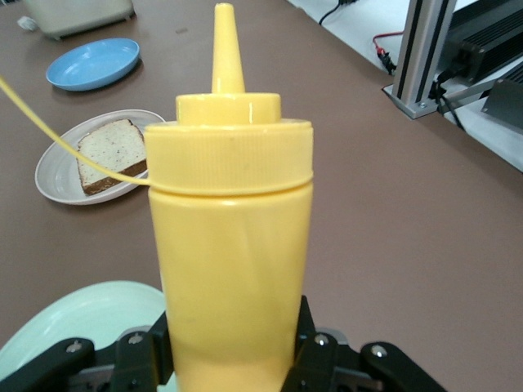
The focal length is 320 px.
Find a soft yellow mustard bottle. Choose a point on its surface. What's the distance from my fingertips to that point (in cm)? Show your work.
Where the fingertips would meet: pixel (242, 312), depth ≈ 16.4 cm
Soft yellow mustard bottle: pixel (230, 165), depth ≈ 8.1 cm
Forward = object depth - fingertip depth = 8.1 - 16.4 = -8.3 cm
Right of the fingertips ≈ 0.2 cm
Down from the fingertips ≈ -6.8 cm
Total distance = √(forward² + right² + down²) = √((-8.3)² + 0.2² + (-6.8)²) = 10.7 cm
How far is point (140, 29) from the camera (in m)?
0.818
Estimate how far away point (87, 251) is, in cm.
37.9
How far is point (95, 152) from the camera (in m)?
0.476
